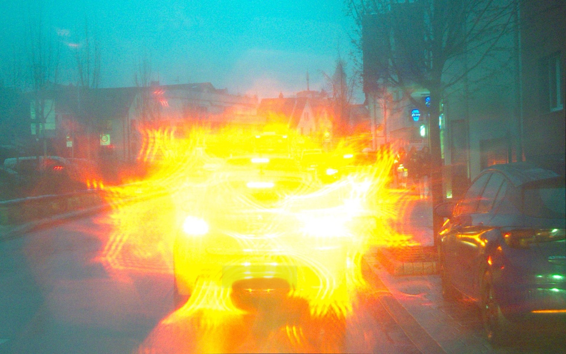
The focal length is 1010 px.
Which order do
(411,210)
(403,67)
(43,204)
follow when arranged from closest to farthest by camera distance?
(403,67), (43,204), (411,210)

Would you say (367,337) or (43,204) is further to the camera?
(43,204)

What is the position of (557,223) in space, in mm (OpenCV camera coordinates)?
(2026, 367, 7408)

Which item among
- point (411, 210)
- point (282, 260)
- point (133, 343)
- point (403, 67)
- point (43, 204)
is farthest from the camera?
point (411, 210)

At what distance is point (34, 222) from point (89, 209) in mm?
6052

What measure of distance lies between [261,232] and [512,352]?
8.85 ft

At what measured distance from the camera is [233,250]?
9.47 meters

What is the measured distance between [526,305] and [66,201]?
20718 mm

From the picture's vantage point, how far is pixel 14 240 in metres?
19.7

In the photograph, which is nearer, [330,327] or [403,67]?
[330,327]

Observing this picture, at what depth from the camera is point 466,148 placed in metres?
33.8

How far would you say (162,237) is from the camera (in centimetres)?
935

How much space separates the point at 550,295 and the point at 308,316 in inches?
105

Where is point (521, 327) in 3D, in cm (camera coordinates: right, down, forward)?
(176, 113, 742)

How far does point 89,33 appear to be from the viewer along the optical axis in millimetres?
35593

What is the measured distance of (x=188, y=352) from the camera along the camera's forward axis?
367 inches

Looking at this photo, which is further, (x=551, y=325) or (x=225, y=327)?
(x=225, y=327)

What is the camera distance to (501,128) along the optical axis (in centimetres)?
2867

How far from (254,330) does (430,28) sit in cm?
614

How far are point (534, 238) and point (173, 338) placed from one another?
3.46 m

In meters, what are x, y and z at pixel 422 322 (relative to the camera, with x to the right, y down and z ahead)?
(1.37, 1.43, 9.75)

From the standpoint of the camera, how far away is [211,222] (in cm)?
957

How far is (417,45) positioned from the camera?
1352cm
